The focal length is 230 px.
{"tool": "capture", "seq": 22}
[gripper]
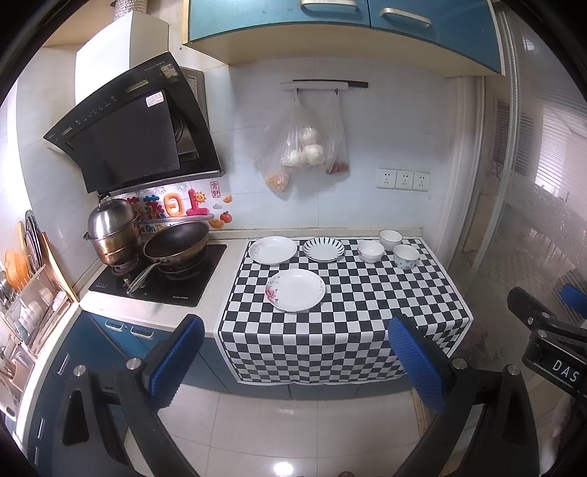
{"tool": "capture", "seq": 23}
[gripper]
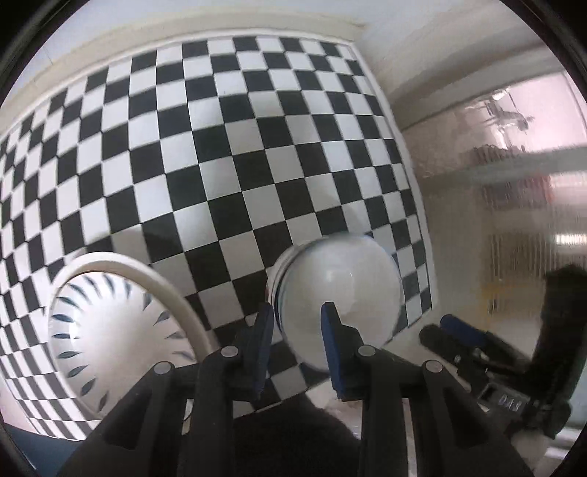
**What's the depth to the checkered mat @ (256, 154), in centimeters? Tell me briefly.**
Roughly 23.8 centimetres.

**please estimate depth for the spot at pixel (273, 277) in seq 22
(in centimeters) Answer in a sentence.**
The spot at pixel (273, 277) in seq 22 sits about 84.3 centimetres away.

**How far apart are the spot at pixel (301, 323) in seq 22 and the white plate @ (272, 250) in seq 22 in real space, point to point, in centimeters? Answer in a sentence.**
The distance is about 41.6 centimetres.

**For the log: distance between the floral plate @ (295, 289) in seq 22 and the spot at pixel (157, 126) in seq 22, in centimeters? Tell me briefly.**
Somewhere around 76.6 centimetres.

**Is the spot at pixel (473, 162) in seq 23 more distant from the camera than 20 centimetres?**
yep

